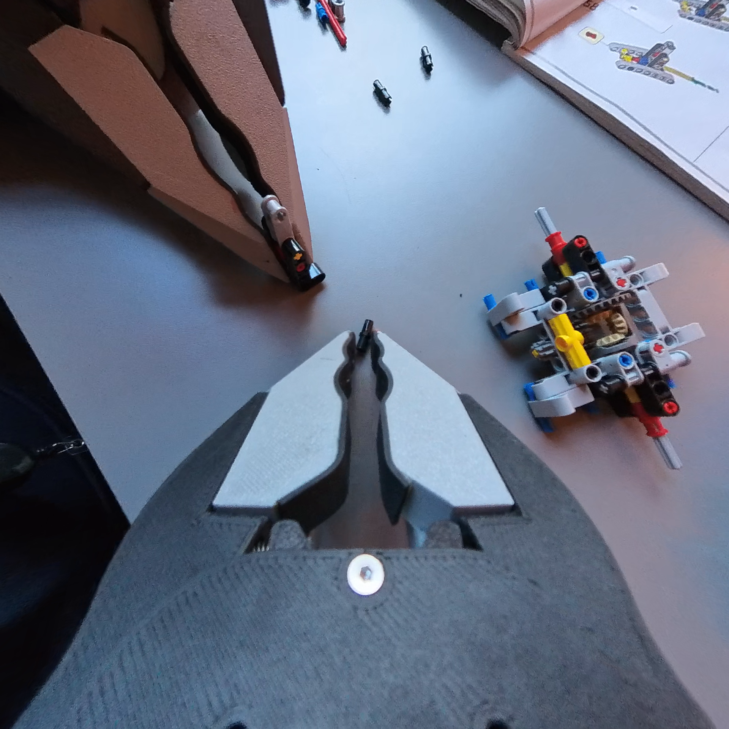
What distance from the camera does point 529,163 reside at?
185 mm

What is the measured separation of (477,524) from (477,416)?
33mm

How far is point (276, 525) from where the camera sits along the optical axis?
0.06m

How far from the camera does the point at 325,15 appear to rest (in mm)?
201

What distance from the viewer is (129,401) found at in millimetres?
143

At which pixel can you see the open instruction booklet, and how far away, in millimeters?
(639,90), 194 millimeters

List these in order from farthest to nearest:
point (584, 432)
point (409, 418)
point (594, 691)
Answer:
point (584, 432) → point (409, 418) → point (594, 691)

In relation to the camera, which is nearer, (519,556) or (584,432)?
(519,556)

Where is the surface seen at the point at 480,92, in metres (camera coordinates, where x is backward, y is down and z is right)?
(-0.197, -0.175, 0.075)

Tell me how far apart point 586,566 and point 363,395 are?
0.10 m

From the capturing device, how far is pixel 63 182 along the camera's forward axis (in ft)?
0.56

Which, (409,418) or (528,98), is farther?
(528,98)

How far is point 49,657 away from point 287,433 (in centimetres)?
19.7

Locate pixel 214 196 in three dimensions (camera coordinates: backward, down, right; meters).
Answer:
(-0.121, -0.066, -0.059)

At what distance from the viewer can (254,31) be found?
0.11 m

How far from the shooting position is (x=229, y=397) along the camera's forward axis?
14.6cm

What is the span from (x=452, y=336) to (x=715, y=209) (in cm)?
18.1

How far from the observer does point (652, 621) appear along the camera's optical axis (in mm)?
129
